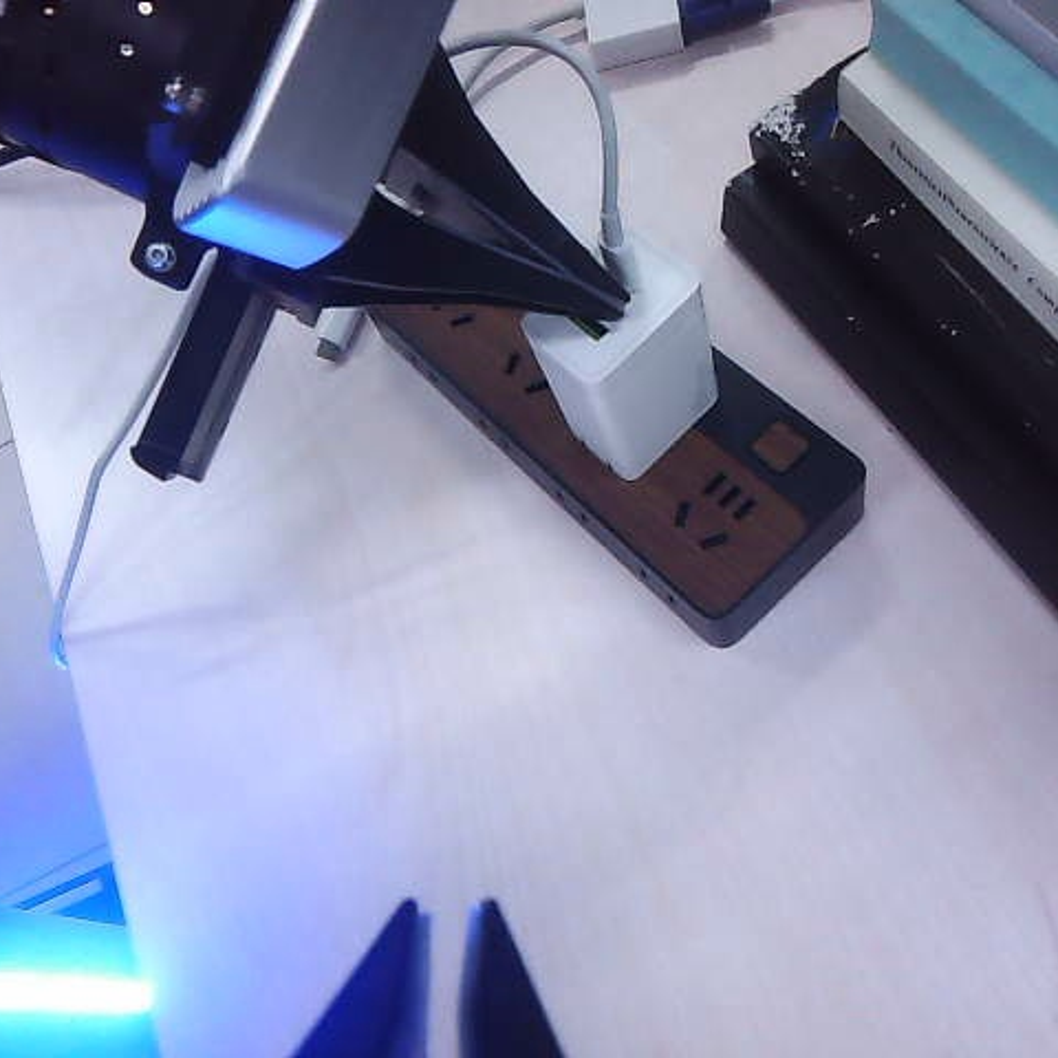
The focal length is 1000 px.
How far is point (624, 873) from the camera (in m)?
0.314
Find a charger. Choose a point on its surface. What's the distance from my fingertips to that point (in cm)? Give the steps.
Where the fingertips would meet: at (447, 916), depth ≈ 9.6 cm
Charger: at (633, 380), depth ≈ 28.4 cm
Ahead = object depth - fingertip depth = 28.4 - 9.6 = 18.8 cm
Right of the fingertips ≈ 3.5 cm
Down from the fingertips ≈ -7.9 cm
Straight-line distance = sqrt(ahead^2 + right^2 + down^2) = sqrt(18.8^2 + 3.5^2 + (-7.9)^2) = 20.7 cm
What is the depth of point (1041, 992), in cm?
27.8
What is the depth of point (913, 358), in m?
0.321
